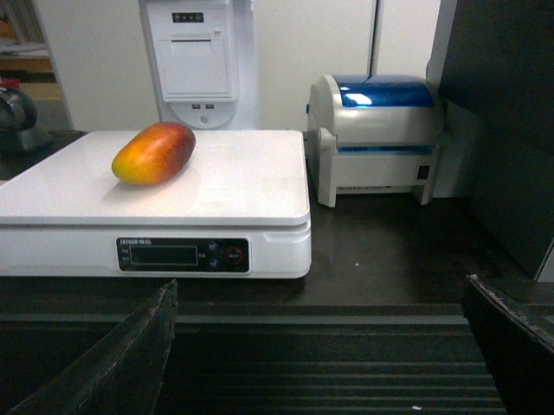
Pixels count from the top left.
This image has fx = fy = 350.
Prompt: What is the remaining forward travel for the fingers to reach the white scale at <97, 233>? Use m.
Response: 0.21 meters ahead.

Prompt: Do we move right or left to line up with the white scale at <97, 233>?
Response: Looks like left.

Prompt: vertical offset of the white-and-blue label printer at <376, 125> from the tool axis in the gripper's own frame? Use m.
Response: The gripper should go 0.06 meters down.

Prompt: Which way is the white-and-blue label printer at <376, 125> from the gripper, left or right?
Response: The answer is right.

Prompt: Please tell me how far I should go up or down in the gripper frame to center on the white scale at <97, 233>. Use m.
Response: It's 0.12 meters down in the gripper's frame.

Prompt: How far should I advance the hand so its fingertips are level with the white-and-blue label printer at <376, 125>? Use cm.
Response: About 39 centimeters along the axis.

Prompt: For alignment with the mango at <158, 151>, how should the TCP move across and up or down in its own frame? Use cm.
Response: Go 15 centimeters to the left and 6 centimeters down.

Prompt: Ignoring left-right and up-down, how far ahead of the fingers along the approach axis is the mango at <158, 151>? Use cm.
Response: 28 centimeters from the fingertips.

